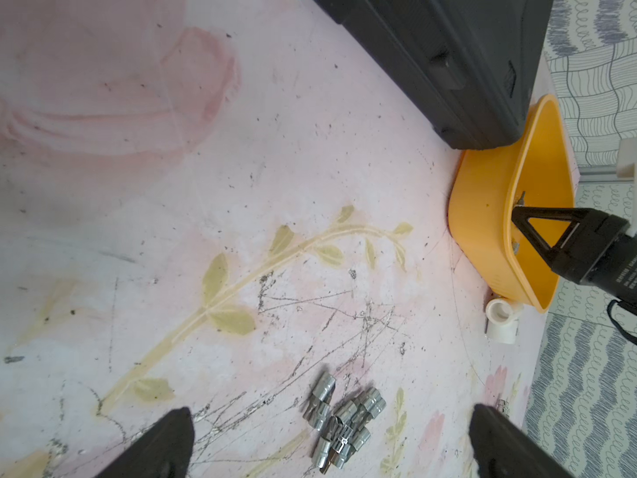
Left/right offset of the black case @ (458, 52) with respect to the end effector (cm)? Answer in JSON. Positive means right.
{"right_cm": 7.8}
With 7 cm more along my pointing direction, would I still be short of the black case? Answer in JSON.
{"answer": true}
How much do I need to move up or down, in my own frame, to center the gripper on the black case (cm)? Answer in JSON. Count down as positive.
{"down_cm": -11.1}
